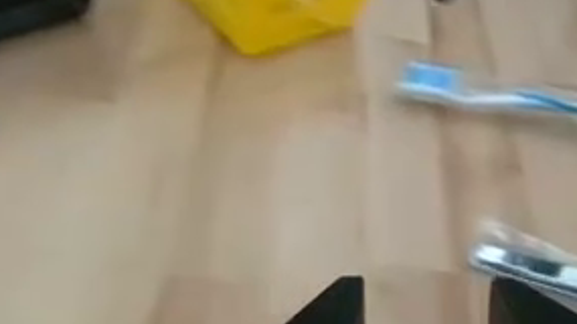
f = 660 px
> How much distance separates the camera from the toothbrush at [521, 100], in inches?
~15.8 in
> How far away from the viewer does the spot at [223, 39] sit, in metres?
~0.416 m
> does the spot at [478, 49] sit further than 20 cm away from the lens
yes
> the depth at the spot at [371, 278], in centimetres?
~30.5 cm
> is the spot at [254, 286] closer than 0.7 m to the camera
yes
